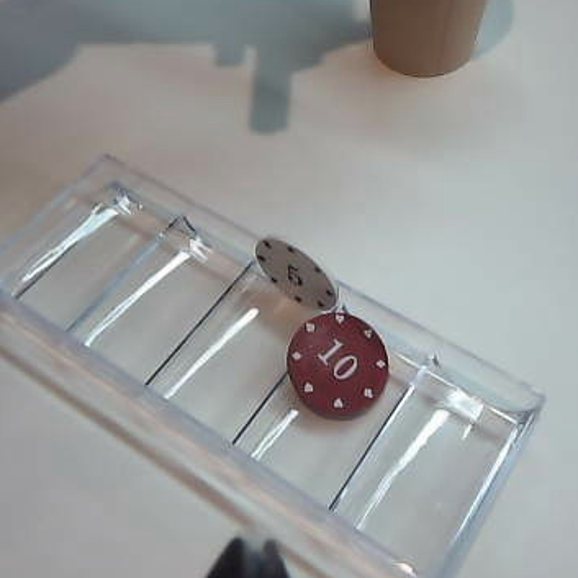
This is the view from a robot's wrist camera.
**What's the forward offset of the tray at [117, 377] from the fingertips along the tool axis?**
157 millimeters in the pointing direction.

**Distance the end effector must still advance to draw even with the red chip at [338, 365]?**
The red chip at [338, 365]: 149 millimeters.

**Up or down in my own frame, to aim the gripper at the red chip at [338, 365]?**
Move down.

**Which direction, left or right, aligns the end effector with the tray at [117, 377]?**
That's left.

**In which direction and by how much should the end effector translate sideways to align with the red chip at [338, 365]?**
Looks like 12 millimeters right.

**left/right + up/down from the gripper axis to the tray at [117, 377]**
The gripper should go 74 millimeters left and 110 millimeters down.

